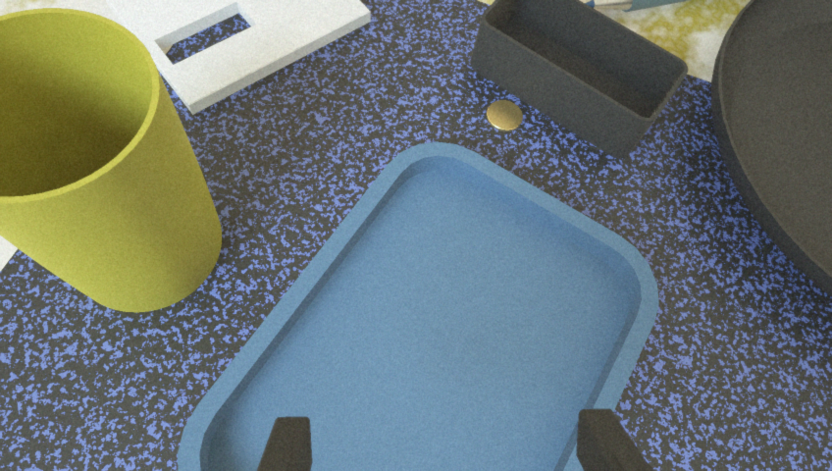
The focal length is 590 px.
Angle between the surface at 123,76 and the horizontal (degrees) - 90°
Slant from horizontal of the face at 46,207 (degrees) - 90°
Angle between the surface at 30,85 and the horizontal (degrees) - 89°
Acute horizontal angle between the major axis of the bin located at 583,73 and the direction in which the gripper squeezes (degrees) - 38°
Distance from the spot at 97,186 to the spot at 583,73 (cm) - 25.9 centimeters
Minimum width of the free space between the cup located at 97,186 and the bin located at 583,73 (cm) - 15.6 centimeters
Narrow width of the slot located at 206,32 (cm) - 2.0 centimeters
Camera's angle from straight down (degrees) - 26°
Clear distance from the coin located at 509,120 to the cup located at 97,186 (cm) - 14.6 centimeters
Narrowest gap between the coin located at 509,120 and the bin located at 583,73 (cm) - 0.6 centimeters
